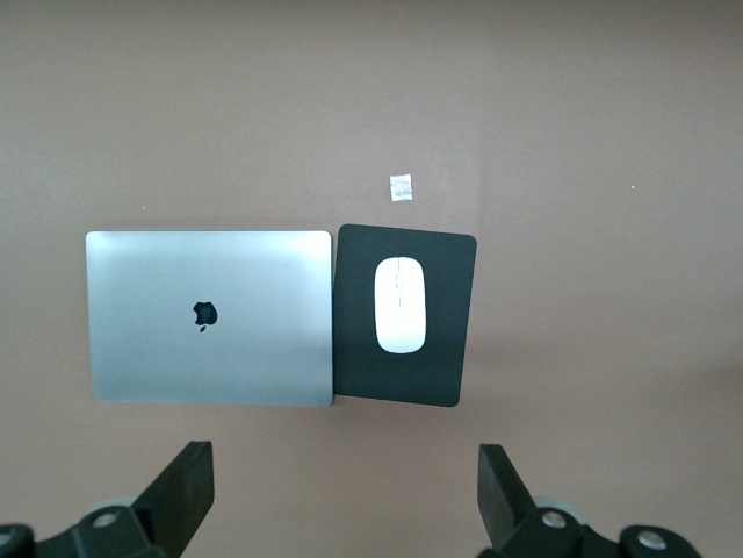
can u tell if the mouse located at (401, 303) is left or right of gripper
Right
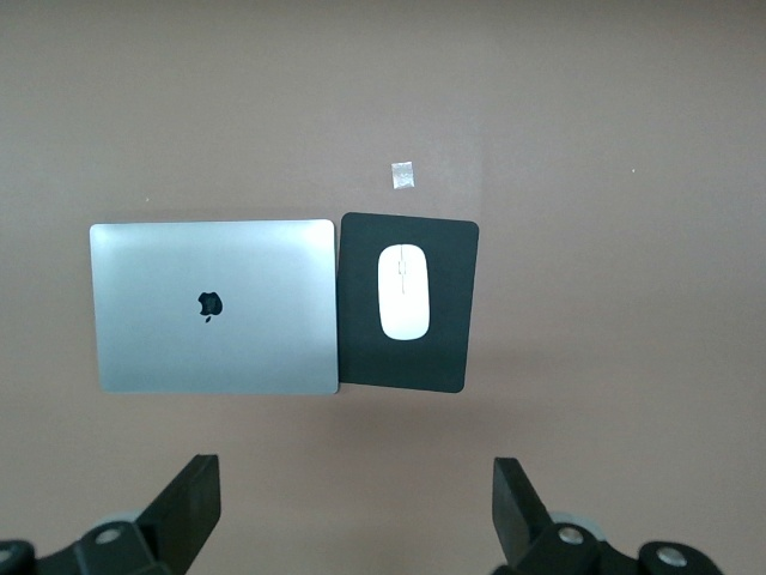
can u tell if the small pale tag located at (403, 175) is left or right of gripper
Right
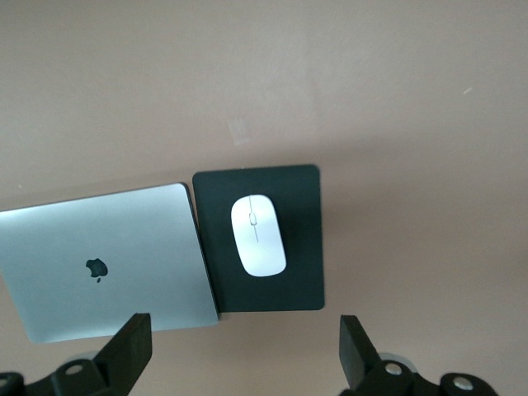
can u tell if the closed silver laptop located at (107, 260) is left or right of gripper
Left
